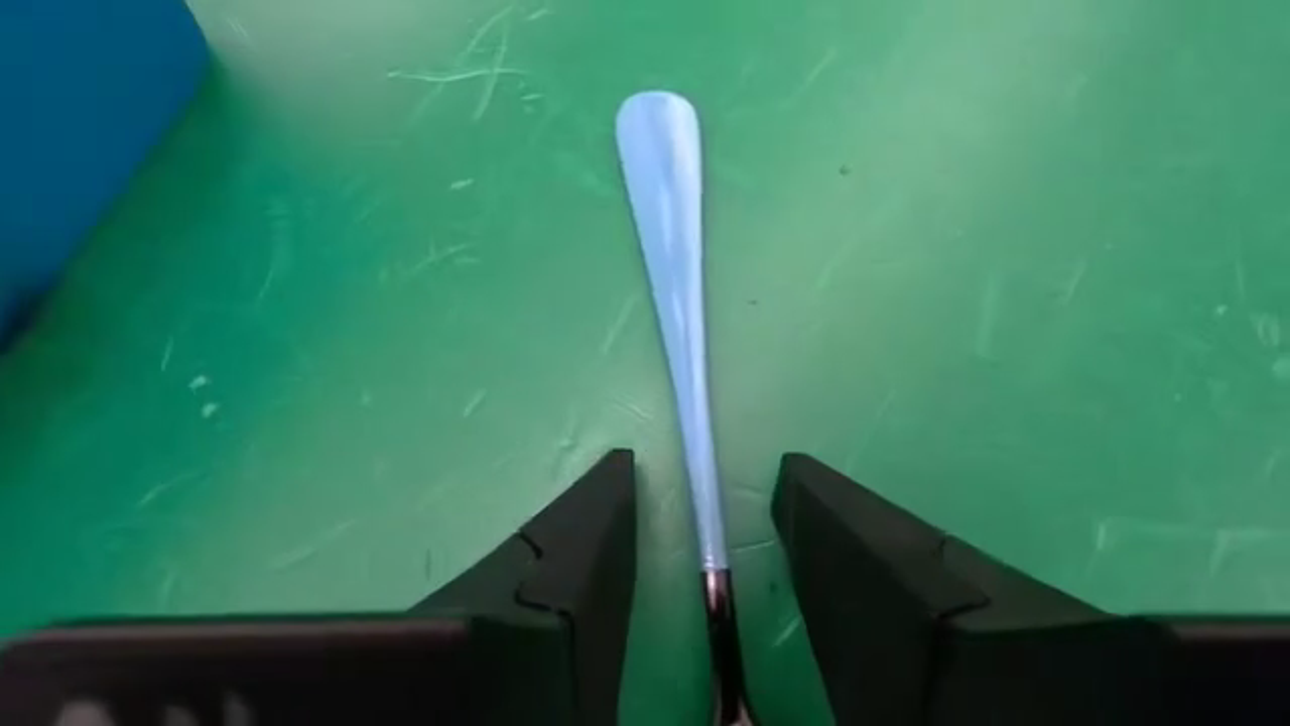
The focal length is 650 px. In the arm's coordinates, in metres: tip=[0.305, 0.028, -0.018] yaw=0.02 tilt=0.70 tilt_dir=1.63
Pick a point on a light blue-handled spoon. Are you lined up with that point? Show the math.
Light blue-handled spoon: pixel (676, 263)
Going straight down, the gripper lands at: (712, 482)
Offset right in the image ≈ -0.005 m
Offset up in the image ≈ 0.034 m
Image right, in the arm's axes = (cos(yaw), sin(yaw)) = (cos(0.02), sin(0.02)) = (1.000, 0.020)
Image up, in the arm's axes = (-sin(yaw), cos(yaw)) = (-0.020, 1.000)
Move = offset right × image right + offset up × image up = -0.005 × (1.000, 0.020) + 0.034 × (-0.020, 1.000) = (-0.006, 0.034) m
Goal = tip + move = (0.305, 0.028) + (-0.006, 0.034) = (0.299, 0.062) m
Distance to move = √((-0.006)² + 0.034²) = 0.035 m
Lined up (within 0.02 m)? 0.035 ≥ 0.02, so no
